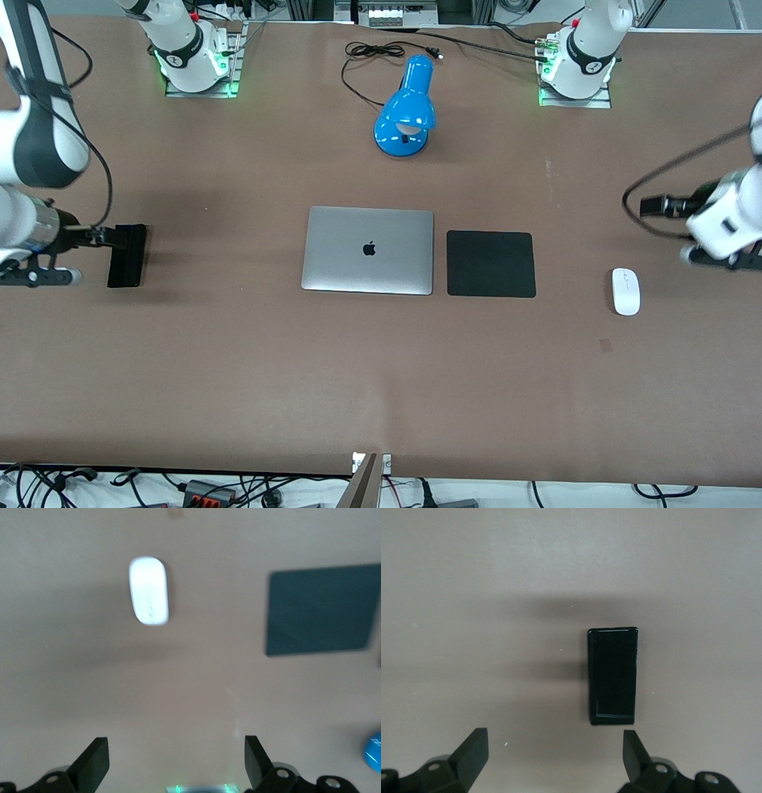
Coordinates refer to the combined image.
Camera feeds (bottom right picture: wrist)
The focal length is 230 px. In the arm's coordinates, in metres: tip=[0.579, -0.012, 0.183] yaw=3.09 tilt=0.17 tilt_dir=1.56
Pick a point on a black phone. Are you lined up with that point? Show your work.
Black phone: pixel (612, 677)
Spot straight below the gripper: (563, 655)
Offset right in the image: about 0.074 m
Offset up in the image: about -0.032 m
Image right, in the arm's axes = (cos(yaw), sin(yaw)) = (cos(3.09), sin(3.09)) = (-0.999, 0.052)
Image up, in the arm's axes = (-sin(yaw), cos(yaw)) = (-0.052, -0.999)
Move = offset right * image right + offset up * image up = 0.074 * (-0.999, 0.052) + (-0.032) * (-0.052, -0.999) = (-0.072, 0.036) m
Goal = tip + move = (0.579, -0.012) + (-0.072, 0.036) = (0.507, 0.024) m
Length of the move = sqrt((-0.072)^2 + 0.036^2) = 0.080 m
Lined up (within 0.02 m)? 0.080 >= 0.02, so no
